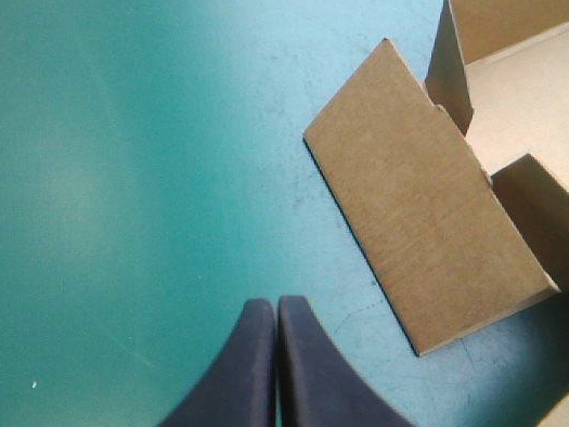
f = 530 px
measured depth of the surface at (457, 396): 306 mm
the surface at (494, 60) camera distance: 375 mm
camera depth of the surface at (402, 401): 306 mm
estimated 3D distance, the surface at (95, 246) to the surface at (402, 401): 211 mm
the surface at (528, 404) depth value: 303 mm
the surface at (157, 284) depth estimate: 334 mm
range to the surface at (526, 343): 313 mm
